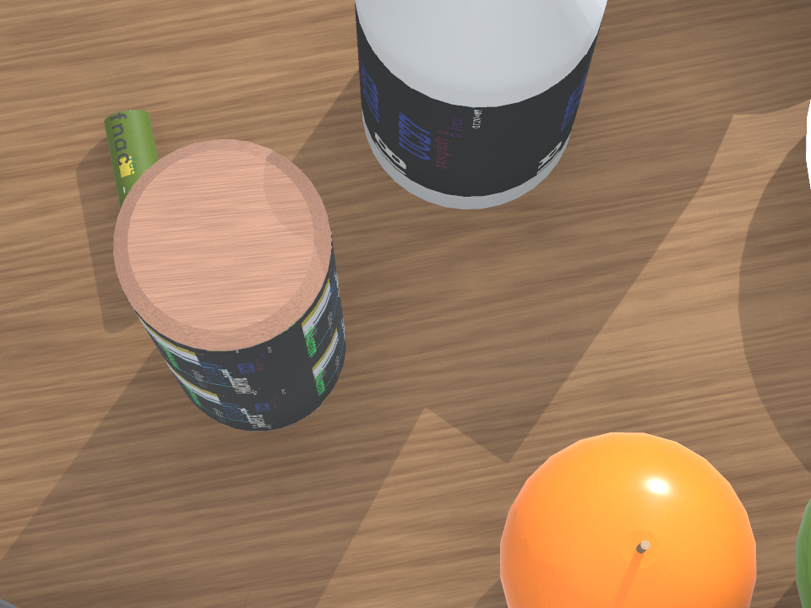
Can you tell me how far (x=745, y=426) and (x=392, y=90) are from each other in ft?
0.52

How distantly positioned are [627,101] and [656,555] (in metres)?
0.16

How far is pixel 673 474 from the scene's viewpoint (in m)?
0.54

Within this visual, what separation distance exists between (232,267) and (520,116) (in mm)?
101

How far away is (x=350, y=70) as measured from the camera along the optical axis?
63.0 cm

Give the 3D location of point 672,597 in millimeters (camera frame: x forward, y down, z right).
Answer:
(530, 78, 71)

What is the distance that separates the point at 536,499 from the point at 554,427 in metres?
0.06

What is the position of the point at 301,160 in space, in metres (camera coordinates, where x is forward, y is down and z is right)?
(0.623, -0.045, -0.033)

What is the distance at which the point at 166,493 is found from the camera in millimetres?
600

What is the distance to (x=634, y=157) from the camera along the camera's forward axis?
24.55 inches

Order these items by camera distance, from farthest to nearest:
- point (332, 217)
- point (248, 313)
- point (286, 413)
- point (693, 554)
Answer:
point (332, 217) → point (286, 413) → point (693, 554) → point (248, 313)

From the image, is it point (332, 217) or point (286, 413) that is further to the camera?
point (332, 217)

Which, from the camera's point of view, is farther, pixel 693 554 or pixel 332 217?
pixel 332 217

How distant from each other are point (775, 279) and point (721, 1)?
0.09 metres

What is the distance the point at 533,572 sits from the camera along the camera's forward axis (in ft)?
1.77

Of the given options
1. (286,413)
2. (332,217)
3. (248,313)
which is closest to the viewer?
(248,313)

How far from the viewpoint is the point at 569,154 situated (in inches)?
24.56

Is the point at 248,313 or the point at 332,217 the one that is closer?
the point at 248,313

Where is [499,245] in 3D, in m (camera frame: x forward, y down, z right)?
(0.617, -0.018, 0.029)

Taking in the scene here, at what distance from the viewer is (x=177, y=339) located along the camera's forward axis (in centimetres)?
47.8

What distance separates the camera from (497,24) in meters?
0.49

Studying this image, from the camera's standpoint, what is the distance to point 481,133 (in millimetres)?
543

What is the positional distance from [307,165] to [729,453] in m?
0.16
